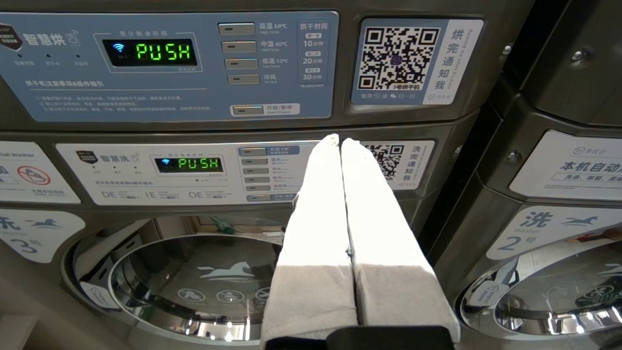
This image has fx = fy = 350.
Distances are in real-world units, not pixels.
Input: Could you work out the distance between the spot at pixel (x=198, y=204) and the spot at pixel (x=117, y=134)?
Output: Approximately 127 millimetres
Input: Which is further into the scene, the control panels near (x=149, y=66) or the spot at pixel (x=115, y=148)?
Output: The spot at pixel (x=115, y=148)
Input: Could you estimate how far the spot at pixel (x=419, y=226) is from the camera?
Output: Approximately 558 millimetres
